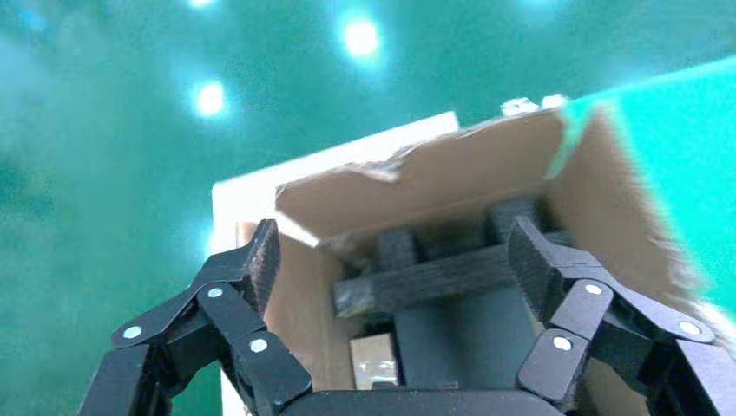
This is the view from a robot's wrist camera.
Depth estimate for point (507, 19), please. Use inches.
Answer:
17.4 in from the camera.
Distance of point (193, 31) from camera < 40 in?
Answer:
yes
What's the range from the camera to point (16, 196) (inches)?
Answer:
About 23.0 in.
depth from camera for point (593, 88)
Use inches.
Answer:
15.9 in.
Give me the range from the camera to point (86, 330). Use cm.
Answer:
Roughly 49.7 cm.
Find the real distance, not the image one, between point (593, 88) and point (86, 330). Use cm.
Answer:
I'd say 68.8 cm.
